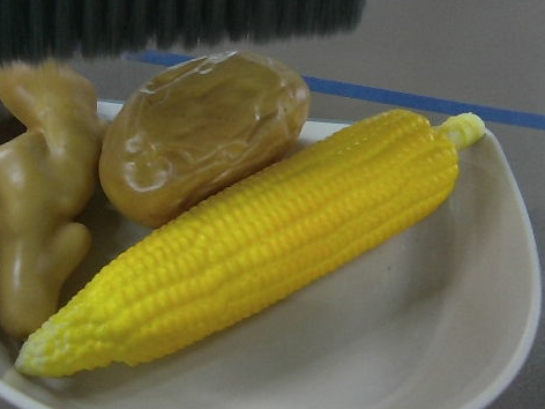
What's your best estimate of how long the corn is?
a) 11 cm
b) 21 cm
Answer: b)
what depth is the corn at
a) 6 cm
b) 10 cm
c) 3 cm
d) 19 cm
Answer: d)
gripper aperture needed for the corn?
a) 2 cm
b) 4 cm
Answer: b)
